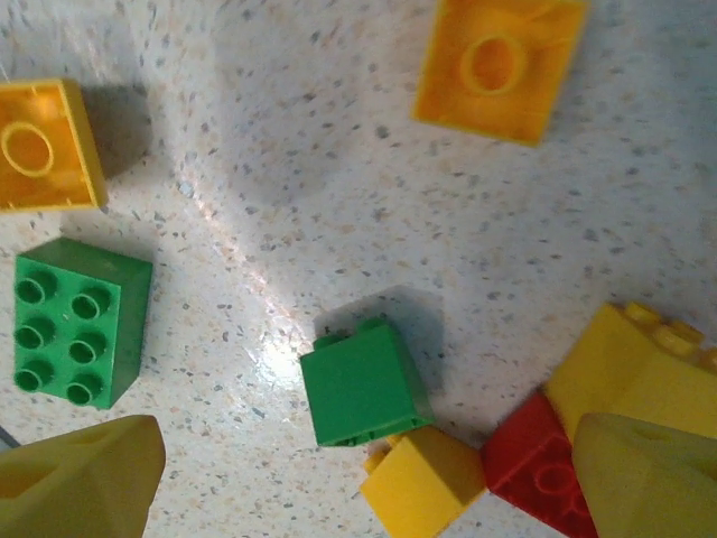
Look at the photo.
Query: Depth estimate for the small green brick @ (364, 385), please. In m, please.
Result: 0.131 m
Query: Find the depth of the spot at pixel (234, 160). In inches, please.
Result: 5.2 in
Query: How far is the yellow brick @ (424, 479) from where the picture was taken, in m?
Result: 0.146 m
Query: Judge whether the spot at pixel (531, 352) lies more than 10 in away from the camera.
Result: No
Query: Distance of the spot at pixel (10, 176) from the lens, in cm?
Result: 11.9 cm
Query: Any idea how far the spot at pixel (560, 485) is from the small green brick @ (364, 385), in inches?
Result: 3.0 in
